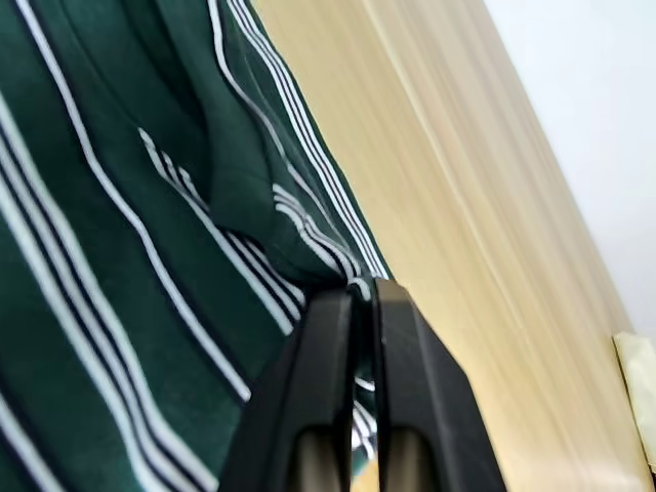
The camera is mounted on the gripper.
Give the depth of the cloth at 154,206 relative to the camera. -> 4.0 in
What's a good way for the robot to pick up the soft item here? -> Pinch a raised fold of the fabric gently between the fingers and lift slowly so it doesn't slip.
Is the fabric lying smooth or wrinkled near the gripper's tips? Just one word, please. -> Wrinkled
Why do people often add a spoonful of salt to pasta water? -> To season the pasta
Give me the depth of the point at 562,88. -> 21.2 in
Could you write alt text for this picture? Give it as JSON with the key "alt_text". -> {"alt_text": "Black gripper fingers at a bunched fold of dark green fabric with white stripes, on a light wood-grain surface."}
